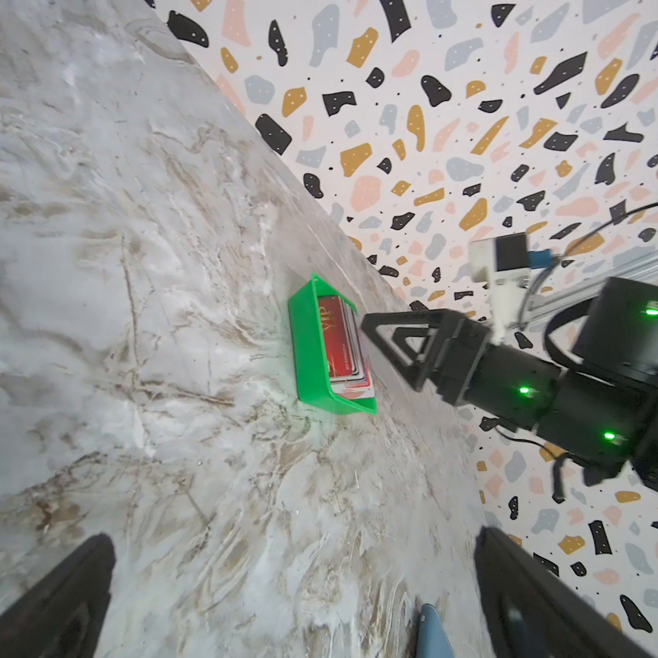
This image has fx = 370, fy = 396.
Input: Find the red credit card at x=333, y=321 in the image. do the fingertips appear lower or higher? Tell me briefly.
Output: In the image, the fingertips appear lower than the red credit card at x=333, y=321.
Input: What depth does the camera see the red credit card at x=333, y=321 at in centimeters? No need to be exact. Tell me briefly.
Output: Approximately 39 cm.
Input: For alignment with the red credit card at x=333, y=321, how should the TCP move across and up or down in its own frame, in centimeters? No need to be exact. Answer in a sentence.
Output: It's 4 cm right and 7 cm down.
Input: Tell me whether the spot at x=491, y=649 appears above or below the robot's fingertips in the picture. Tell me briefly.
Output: In the picture, the spot at x=491, y=649 is below the robot's fingertips.
